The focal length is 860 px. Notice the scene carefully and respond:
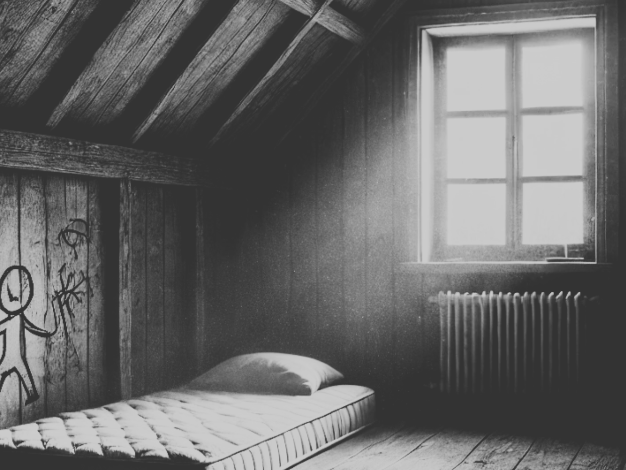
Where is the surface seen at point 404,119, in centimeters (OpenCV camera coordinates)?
(56, -71, 533)

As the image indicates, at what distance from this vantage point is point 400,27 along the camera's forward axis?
533 cm

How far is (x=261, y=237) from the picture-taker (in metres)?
5.61

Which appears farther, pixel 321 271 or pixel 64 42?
pixel 321 271

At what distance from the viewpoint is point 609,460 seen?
397 centimetres

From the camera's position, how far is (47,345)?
412 cm

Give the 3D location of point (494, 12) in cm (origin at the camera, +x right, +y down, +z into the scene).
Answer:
(107, -131, 513)

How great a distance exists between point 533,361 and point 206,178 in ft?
7.19

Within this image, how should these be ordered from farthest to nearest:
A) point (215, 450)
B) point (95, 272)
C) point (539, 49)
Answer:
point (539, 49) → point (95, 272) → point (215, 450)

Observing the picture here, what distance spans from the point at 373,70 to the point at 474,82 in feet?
2.04

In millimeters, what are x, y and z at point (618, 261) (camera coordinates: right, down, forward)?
(1718, 149, 4915)

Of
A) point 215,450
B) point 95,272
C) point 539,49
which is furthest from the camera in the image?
point 539,49

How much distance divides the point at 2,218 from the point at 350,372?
2461mm

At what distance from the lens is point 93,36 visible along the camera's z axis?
3.73 meters

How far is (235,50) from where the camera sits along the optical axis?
4.53 m

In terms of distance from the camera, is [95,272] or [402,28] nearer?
[95,272]

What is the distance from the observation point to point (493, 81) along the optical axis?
5.30 meters

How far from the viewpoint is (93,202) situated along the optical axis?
443 cm

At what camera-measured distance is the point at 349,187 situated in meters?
5.45

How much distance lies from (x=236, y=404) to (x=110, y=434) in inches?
34.3

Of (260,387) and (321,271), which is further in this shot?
(321,271)

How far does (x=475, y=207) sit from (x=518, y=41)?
1.04 m

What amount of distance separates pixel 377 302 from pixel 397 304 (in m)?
0.13
